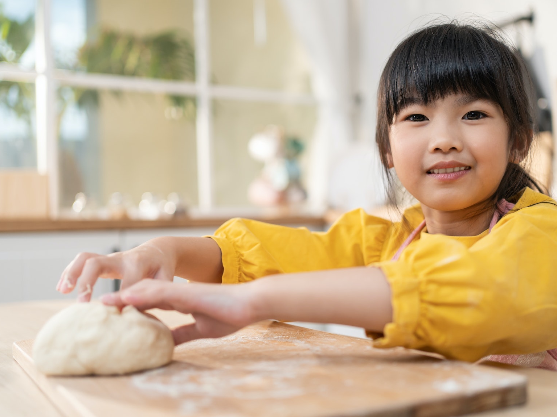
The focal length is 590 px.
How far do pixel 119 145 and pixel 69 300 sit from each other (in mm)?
1597

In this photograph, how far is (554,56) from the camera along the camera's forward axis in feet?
7.51

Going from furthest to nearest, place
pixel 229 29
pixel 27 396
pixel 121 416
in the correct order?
pixel 229 29 > pixel 27 396 > pixel 121 416

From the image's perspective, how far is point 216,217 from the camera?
2.73 metres

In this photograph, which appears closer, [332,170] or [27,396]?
[27,396]

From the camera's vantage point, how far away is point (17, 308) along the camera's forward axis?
1139 mm

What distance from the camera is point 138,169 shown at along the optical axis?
2.91 metres

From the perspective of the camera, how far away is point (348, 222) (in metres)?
1.00

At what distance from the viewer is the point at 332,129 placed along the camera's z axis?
11.0ft

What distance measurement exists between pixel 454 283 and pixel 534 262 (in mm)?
97

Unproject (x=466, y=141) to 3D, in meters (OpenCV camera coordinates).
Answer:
(0.24, -0.09, 0.75)

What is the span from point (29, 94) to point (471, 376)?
261 cm

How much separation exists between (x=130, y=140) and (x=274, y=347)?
242 cm

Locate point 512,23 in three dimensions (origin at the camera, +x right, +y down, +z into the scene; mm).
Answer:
(947, -751, 2341)

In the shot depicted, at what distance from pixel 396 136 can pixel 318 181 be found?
261 cm

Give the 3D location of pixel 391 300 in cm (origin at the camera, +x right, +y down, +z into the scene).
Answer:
(10, 8, 53)

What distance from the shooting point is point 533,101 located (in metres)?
2.12

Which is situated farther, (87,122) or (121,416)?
(87,122)

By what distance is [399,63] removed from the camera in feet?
2.72

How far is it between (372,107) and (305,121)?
0.39 meters

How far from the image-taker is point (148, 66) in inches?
115

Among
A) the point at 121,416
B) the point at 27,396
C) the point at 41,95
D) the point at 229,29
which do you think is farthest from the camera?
the point at 229,29

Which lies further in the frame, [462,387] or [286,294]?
[286,294]
